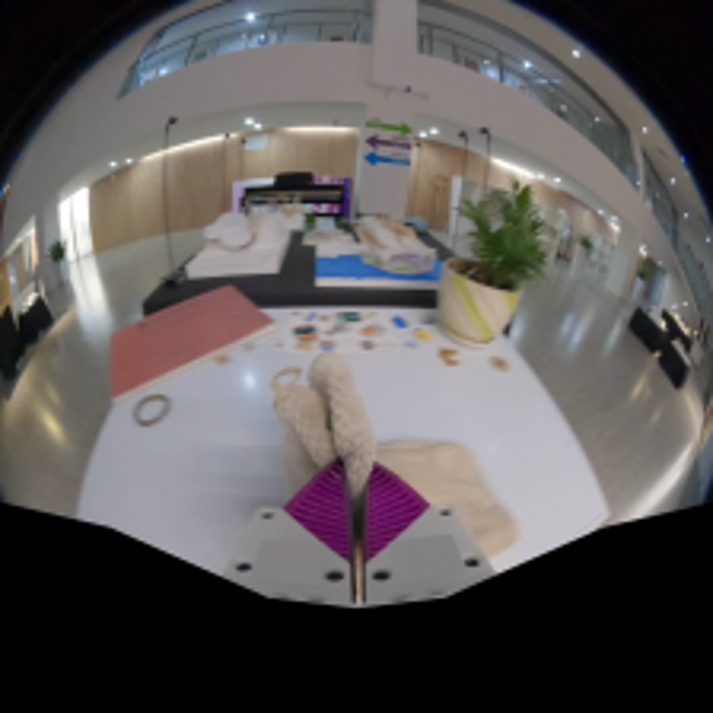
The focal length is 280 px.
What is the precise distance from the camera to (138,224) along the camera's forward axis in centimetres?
413.0

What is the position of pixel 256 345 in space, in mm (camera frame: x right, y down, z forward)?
(-192, -19, 509)

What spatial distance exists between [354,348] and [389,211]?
3.282 metres

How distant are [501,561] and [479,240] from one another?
0.519m

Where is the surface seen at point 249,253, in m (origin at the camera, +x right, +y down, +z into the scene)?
(-0.370, -0.354, 0.868)

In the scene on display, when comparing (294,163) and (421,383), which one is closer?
(421,383)

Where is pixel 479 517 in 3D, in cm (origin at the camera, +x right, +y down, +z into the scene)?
(13.8, 18.3, 25.3)

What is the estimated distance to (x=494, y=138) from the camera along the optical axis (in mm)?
2834

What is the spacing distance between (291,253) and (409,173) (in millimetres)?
2805

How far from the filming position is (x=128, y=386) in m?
0.374

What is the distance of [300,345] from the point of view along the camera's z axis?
520 millimetres

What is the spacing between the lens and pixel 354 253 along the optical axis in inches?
37.83

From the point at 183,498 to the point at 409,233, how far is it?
1257 millimetres

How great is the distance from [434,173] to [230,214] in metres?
5.260

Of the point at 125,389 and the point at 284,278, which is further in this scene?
the point at 284,278

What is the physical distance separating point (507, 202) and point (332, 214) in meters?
3.357

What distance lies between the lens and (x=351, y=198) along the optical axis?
418.0cm

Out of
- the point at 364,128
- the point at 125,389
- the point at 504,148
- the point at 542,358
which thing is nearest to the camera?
the point at 125,389

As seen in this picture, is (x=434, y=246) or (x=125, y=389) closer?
(x=125, y=389)

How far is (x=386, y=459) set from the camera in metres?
0.316

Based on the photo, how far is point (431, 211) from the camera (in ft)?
16.751

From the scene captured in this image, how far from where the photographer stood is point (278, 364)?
474 mm

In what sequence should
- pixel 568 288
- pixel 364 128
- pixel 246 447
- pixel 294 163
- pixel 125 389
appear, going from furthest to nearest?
1. pixel 294 163
2. pixel 568 288
3. pixel 364 128
4. pixel 125 389
5. pixel 246 447
